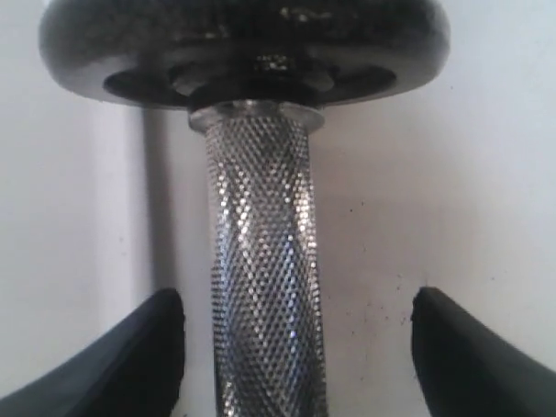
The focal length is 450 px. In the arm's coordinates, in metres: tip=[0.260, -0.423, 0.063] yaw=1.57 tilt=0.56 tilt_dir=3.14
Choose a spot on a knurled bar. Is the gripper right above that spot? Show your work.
Knurled bar: at (261, 276)
Spot straight below the gripper: (298, 320)
Offset right in the picture ≈ -0.008 m
Offset up in the picture ≈ 0.011 m
Picture right, in the arm's axes = (cos(yaw), sin(yaw)) = (cos(1.57), sin(1.57)) = (0.001, 1.000)
Picture up, in the arm's axes = (-sin(yaw), cos(yaw)) = (-1.000, 0.001)
Move = offset right · picture right + offset up · picture up = -0.008 · (0.001, 1.000) + 0.011 · (-1.000, 0.001) = (-0.011, -0.008) m
Target = tip + move = (0.260, -0.423) + (-0.011, -0.008) = (0.249, -0.431) m
Length of the move = √((-0.011)² + (-0.008)²) = 0.014 m
Lined up (within 0.02 m)? 0.014 < 0.02, so yes
